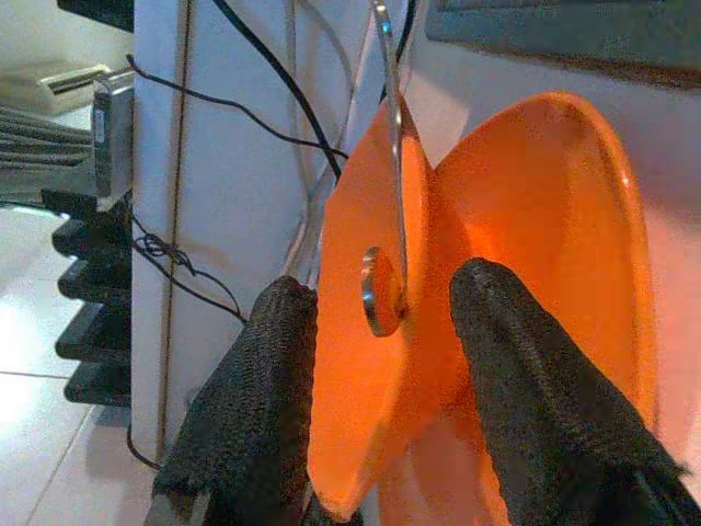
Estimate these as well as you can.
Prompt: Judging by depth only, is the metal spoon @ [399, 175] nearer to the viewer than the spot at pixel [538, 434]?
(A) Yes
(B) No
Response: B

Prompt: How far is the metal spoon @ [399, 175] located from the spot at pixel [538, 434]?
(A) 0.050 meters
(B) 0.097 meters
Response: B

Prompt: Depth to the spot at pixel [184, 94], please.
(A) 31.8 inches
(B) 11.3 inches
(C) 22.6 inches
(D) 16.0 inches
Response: D

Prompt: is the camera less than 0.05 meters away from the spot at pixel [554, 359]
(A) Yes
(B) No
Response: B

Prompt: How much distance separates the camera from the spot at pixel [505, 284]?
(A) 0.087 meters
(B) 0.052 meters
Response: A

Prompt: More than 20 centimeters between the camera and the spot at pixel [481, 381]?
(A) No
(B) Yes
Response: A

